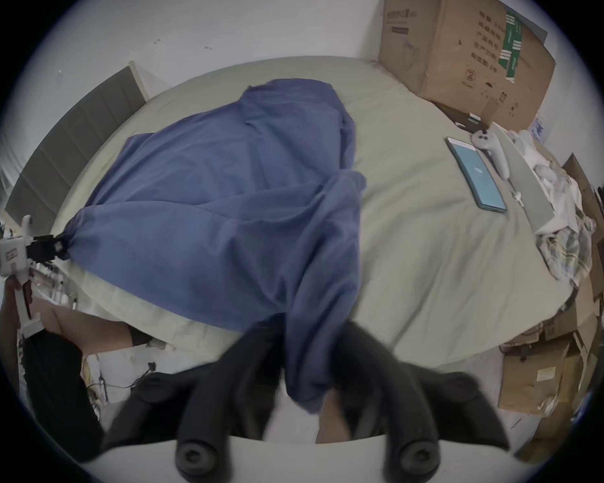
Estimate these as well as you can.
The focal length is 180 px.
camera range to the point at x=344, y=135 ... 22.9 centimetres.
camera-to-point at x=351, y=171 distance ... 19.5 centimetres.
the point at x=204, y=126 distance from lens ... 27.0 centimetres.
the point at x=191, y=358 camera depth ... 12.7 centimetres.
viewer distance to the point at x=206, y=186 ... 20.1 centimetres.
